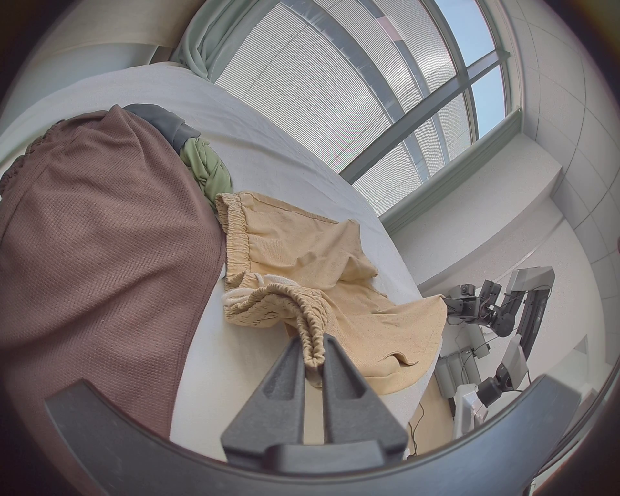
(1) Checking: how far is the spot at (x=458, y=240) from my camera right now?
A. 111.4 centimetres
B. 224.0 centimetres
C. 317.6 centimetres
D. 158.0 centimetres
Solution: D
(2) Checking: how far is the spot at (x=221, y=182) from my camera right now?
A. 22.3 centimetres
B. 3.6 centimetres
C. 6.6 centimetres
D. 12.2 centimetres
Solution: A
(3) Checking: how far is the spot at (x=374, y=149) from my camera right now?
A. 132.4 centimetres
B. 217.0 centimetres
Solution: A
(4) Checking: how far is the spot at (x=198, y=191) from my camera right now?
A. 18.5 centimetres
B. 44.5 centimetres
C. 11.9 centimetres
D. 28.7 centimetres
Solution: A
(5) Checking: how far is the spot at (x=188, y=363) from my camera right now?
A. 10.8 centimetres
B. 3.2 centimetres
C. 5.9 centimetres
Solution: A
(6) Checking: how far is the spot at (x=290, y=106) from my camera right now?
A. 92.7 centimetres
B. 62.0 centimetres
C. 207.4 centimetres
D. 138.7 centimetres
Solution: A
